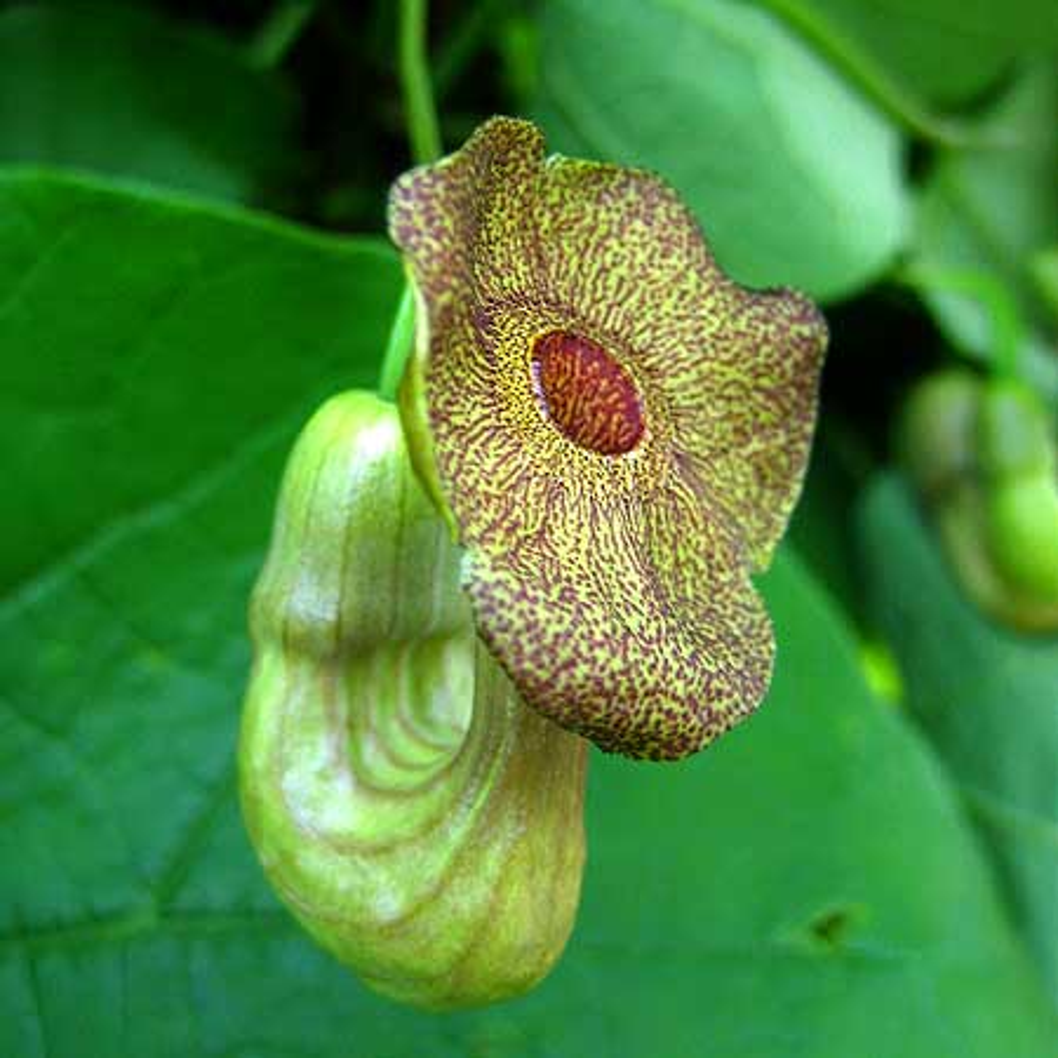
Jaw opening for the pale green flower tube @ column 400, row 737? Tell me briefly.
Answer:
My estimate is 0.6 inches.
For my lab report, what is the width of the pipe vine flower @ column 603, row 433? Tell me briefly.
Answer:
Looks like 0.8 inches.
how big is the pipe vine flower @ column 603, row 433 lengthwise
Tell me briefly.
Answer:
My estimate is 1.3 inches.
